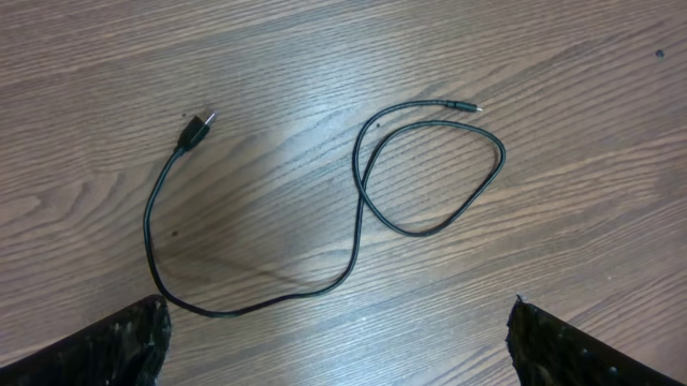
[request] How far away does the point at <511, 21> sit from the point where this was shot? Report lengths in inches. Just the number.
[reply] 13.6
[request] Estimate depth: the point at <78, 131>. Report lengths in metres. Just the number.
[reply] 0.292
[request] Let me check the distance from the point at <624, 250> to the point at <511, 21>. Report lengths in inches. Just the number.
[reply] 11.2
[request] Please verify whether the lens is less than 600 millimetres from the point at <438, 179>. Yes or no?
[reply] yes
